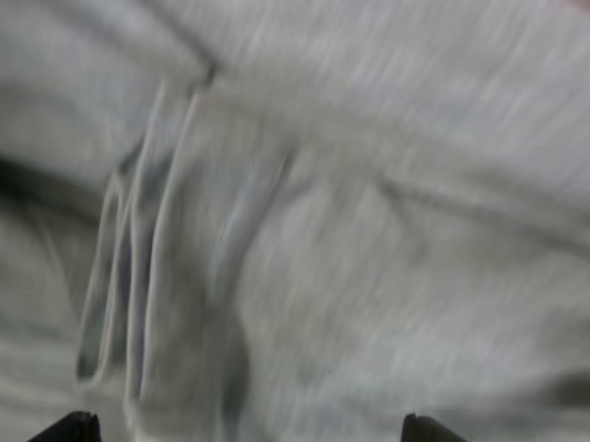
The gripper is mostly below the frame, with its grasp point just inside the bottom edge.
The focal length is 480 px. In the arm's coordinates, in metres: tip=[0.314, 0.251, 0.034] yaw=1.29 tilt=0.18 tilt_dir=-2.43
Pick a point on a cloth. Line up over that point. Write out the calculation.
Cloth: pixel (401, 220)
Spot straight below the gripper: (273, 338)
Error right in the image ≈ 0.033 m
Error up in the image ≈ 0.034 m
Image right, in the arm's axes = (cos(yaw), sin(yaw)) = (cos(1.29), sin(1.29)) = (0.277, 0.961)
Image up, in the arm's axes = (-sin(yaw), cos(yaw)) = (-0.961, 0.277)
Move = error right × image right + error up × image up = 0.033 × (0.277, 0.961) + 0.034 × (-0.961, 0.277) = (-0.024, 0.041) m
Target = tip + move = (0.314, 0.251) + (-0.024, 0.041) = (0.290, 0.292) m
Distance to move = √((-0.024)² + 0.041²) = 0.048 m
Lined up before the move (within 0.02 m)? 0.048 ≥ 0.02, so no
